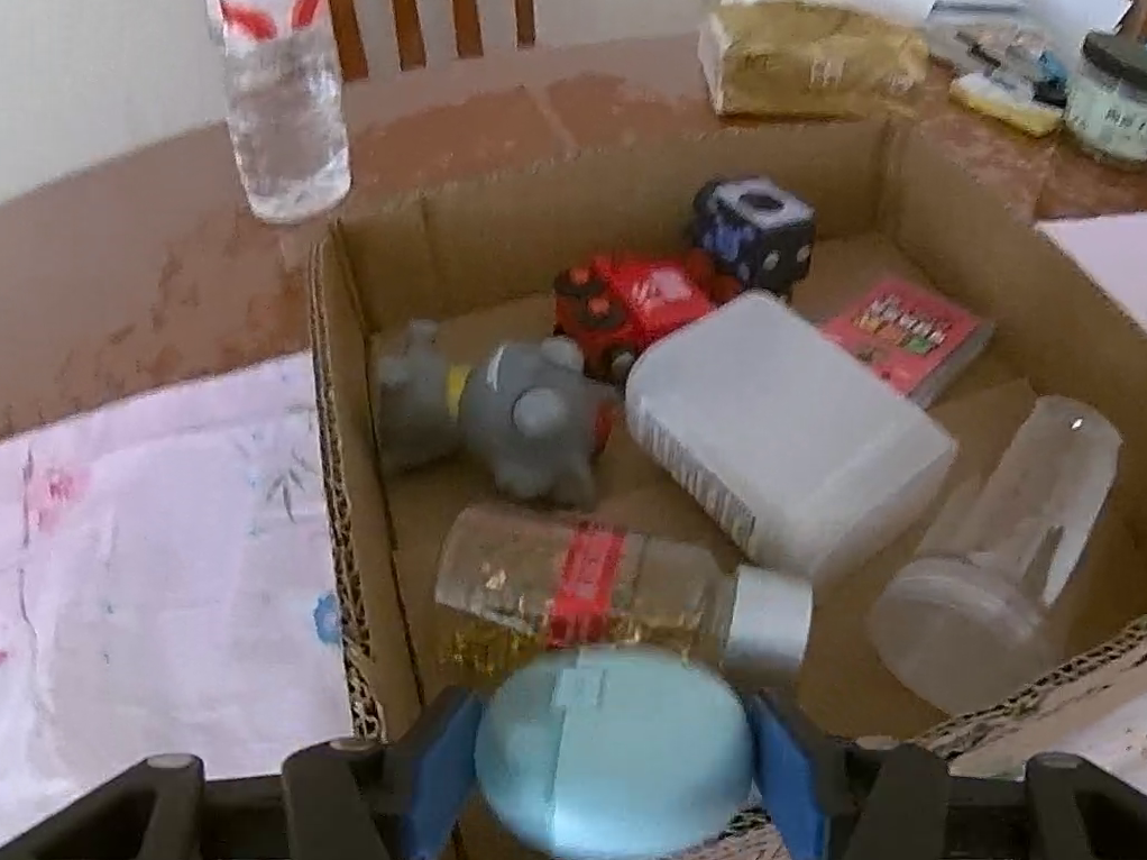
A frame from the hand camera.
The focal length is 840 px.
In the real world, how wide is the white container at (x=773, y=429)? Measure in millimeters. Leave out the unit.
87

Depth-wise, the cardboard box or the grey toy: which comes first?
grey toy

Any idea how far the white container at (x=773, y=429) is from the spice bottle at (x=524, y=586)? Measure in millimeters. Leave out the unit.
83

